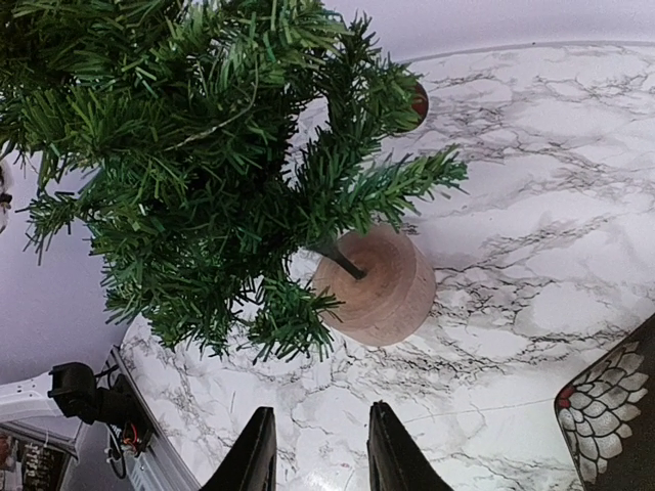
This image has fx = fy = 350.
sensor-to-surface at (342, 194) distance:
7.6 in
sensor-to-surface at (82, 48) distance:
4.9 in
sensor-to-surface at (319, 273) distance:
13.6 in
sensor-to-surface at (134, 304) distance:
6.8 in
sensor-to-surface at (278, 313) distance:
6.4 in
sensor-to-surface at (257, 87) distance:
5.7 in
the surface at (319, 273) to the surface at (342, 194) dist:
6.4 in
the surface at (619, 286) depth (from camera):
8.1 in
